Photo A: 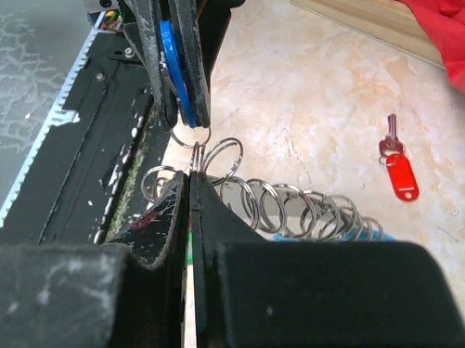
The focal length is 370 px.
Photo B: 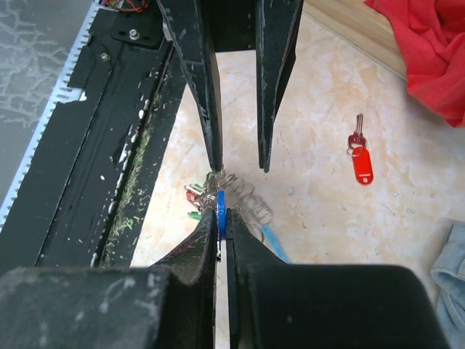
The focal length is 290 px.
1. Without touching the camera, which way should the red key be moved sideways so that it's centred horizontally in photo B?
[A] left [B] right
A
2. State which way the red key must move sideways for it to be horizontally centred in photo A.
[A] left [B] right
A
